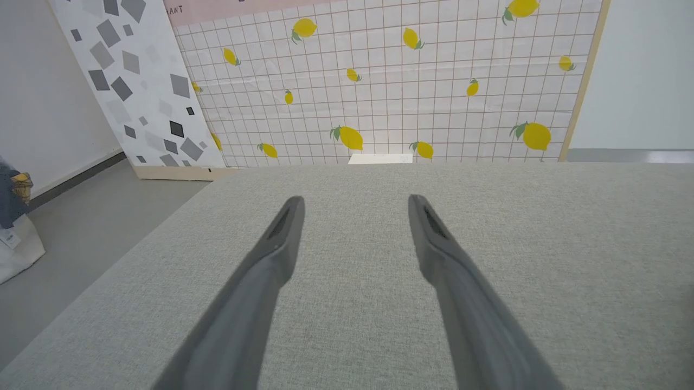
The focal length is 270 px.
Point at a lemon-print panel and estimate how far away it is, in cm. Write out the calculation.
Location: (391, 80)
Opposite edges: (198, 85), (582, 78)
Span in the image = sqrt((582 - 198)^2 + (85 - 78)^2) = 384 px
Real span ≈ 126.4 cm
Depth = focal length * real span / span in the image = 270 * 126.4 / 384 = 88.9 cm
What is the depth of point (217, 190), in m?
0.424
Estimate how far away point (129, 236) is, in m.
1.026
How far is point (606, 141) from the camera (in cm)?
95.7
